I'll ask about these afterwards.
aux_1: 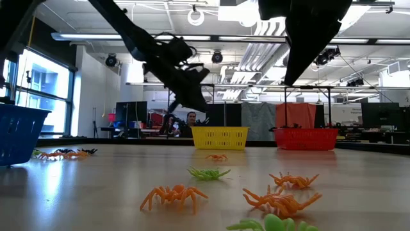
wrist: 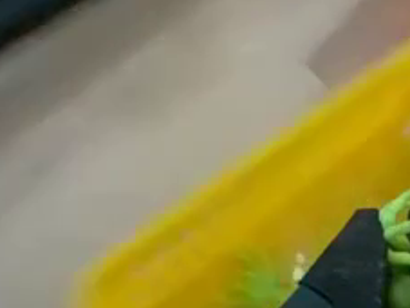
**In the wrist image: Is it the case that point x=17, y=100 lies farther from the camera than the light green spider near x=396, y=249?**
Yes.

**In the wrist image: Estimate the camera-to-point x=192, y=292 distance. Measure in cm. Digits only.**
19.1

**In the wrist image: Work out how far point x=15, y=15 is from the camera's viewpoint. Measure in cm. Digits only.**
20.2

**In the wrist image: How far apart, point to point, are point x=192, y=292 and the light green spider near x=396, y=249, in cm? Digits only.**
11.4

